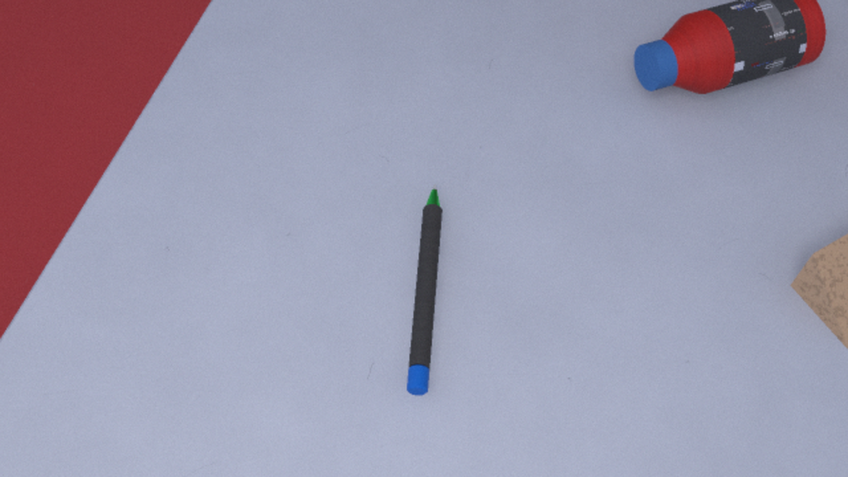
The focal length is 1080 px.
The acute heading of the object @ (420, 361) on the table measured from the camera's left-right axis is 86 degrees.
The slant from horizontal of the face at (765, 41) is 45 degrees.
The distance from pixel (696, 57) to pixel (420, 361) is 264 millimetres.
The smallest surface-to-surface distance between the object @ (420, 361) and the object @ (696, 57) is 156 millimetres.
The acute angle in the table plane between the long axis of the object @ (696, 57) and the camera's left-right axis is 23 degrees.
